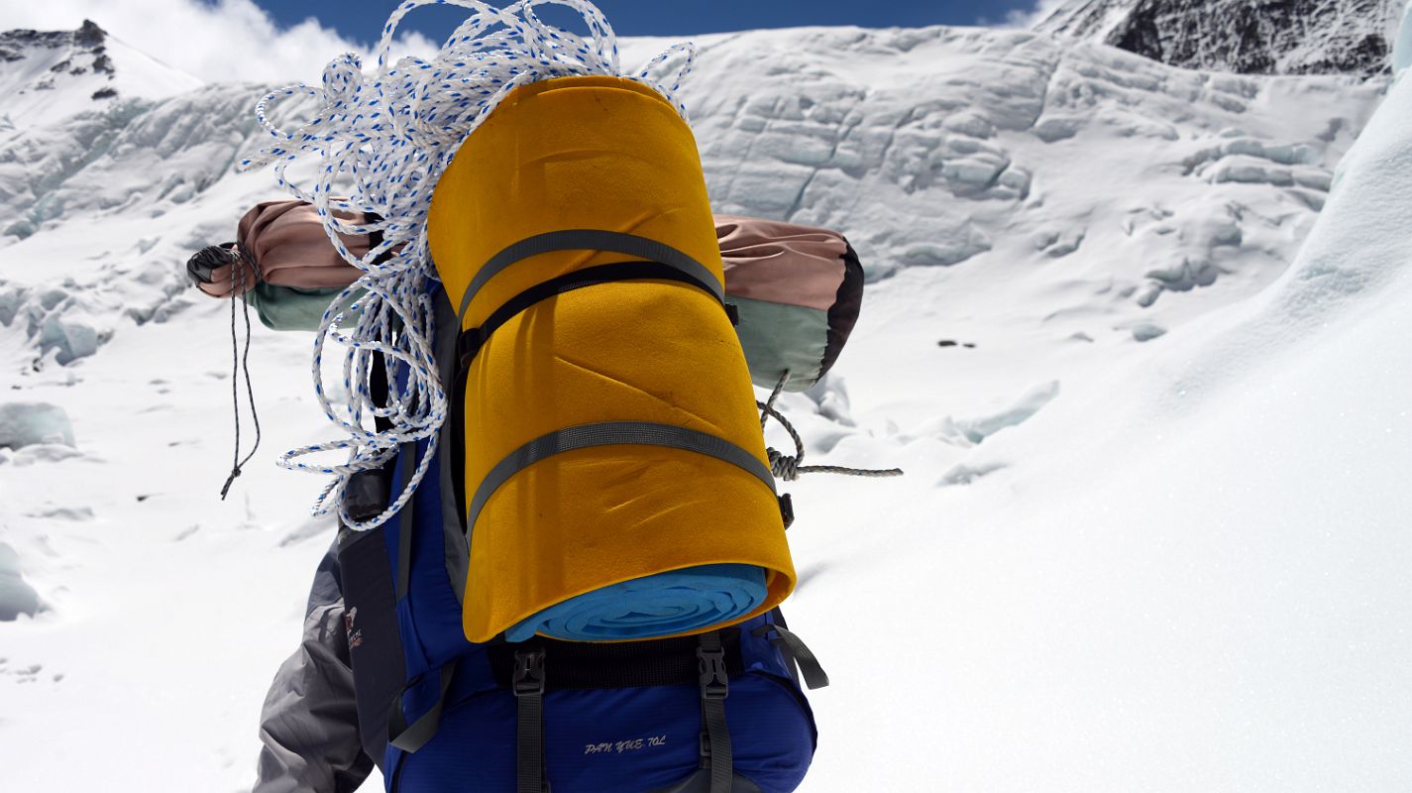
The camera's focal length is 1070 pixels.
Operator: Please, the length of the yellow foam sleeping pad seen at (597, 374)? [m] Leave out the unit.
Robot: 0.531
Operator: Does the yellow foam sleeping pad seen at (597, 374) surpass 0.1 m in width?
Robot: yes
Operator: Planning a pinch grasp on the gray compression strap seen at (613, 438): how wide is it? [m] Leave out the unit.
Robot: 0.021
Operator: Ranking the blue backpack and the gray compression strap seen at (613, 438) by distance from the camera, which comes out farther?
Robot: blue backpack
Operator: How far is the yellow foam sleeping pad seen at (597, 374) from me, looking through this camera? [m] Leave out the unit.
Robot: 0.982
